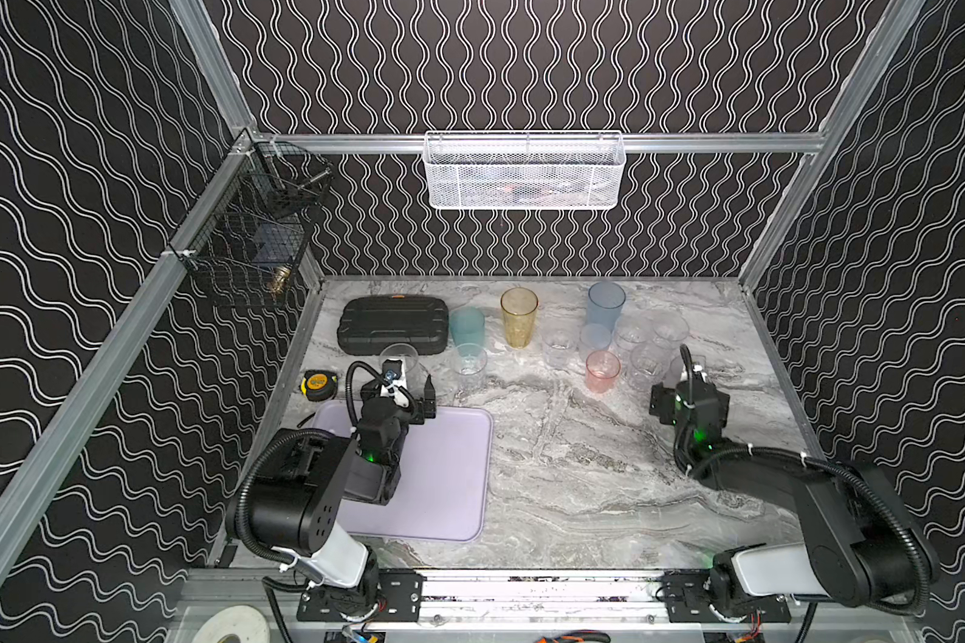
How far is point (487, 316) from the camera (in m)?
1.15
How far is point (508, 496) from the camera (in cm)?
87.0
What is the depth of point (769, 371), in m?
1.05
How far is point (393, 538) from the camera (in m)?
0.82
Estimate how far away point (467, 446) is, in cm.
92.8
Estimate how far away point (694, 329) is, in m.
1.12
